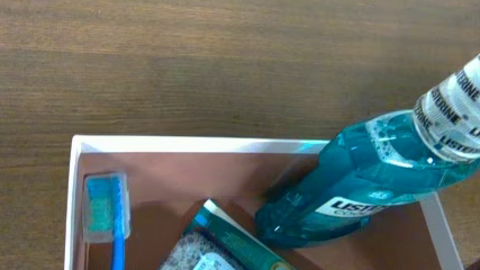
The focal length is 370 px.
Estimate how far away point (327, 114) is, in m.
0.333
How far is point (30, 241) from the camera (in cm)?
22.7
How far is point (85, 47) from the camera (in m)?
0.296
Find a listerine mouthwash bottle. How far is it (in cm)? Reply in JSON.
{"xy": [413, 151], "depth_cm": 14.9}
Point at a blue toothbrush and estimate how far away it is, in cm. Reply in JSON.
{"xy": [108, 227], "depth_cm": 16.5}
